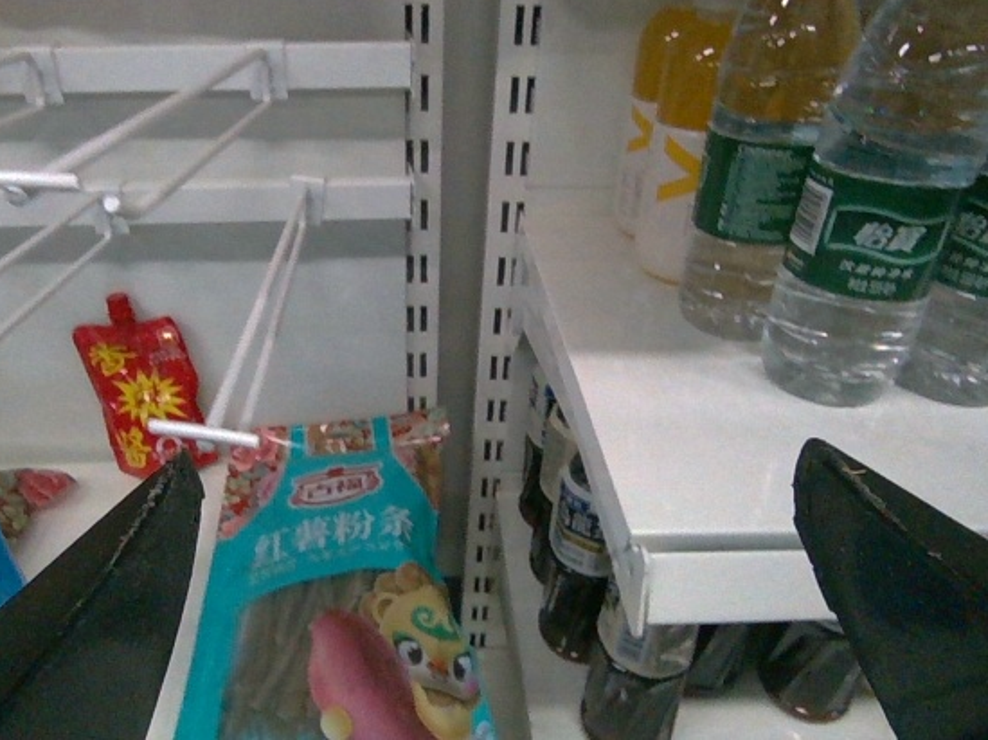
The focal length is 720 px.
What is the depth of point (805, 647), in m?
0.495
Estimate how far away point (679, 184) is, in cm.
43.8
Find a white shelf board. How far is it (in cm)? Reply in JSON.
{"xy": [690, 438], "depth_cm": 33.9}
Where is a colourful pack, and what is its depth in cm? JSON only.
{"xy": [330, 636], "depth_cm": 46.2}
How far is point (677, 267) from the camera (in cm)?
46.1
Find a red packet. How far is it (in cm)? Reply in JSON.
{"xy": [137, 362], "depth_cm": 61.0}
